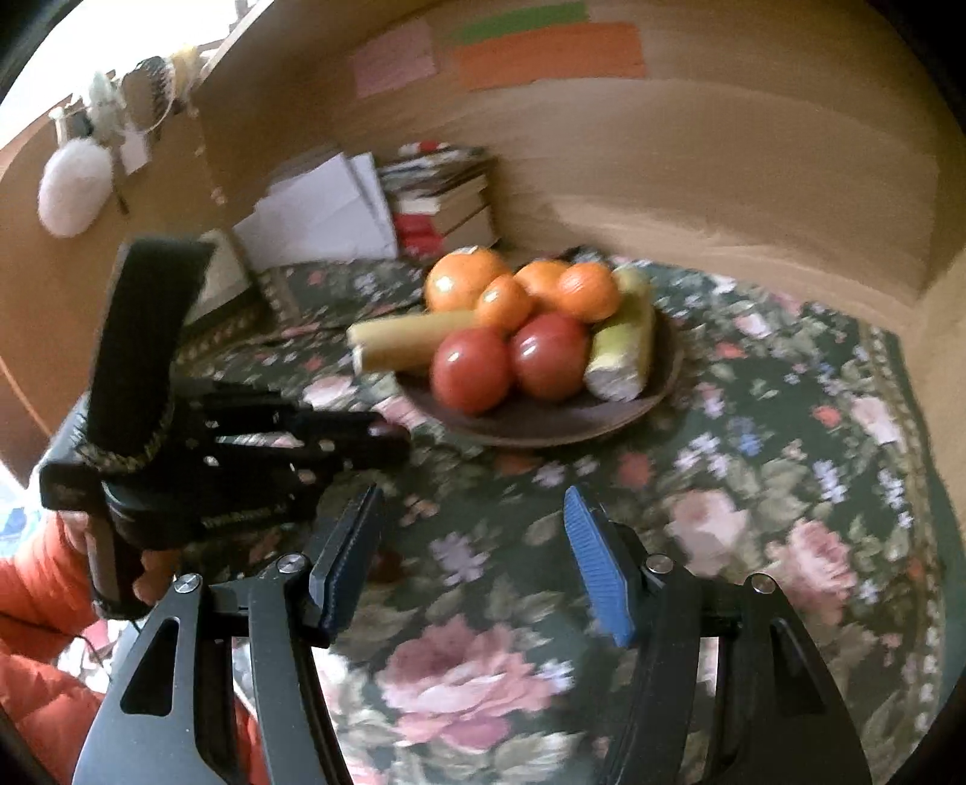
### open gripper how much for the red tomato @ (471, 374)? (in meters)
about 0.044m

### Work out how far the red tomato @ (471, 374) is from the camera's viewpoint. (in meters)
about 0.193m

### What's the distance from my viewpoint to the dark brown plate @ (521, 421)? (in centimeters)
about 20.6cm

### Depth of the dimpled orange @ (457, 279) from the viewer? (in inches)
about 9.8in

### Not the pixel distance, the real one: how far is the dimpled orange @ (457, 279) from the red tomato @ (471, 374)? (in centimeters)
about 9.1cm

